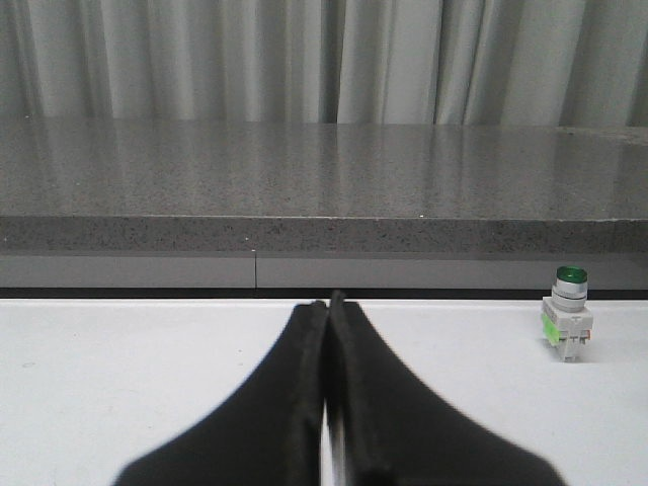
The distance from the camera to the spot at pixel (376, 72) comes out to 1073 millimetres.
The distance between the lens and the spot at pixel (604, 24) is 1090 millimetres.
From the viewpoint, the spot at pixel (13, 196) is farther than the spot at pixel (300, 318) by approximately 454 millimetres.
